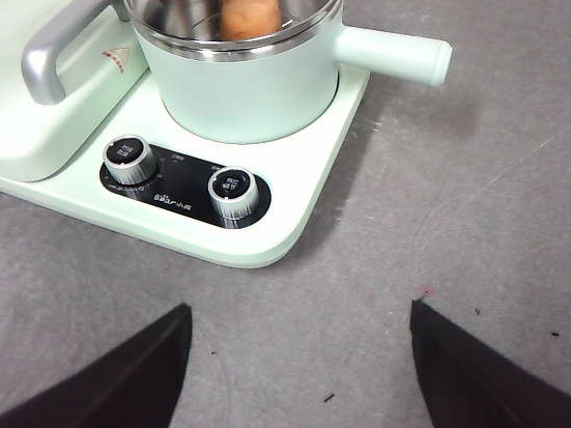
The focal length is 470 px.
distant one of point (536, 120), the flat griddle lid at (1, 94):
Point (536, 120).
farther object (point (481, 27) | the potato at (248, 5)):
Point (481, 27).
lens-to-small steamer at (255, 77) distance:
12 inches.
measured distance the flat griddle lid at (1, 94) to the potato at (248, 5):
8 inches.
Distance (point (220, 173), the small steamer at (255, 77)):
3 inches.
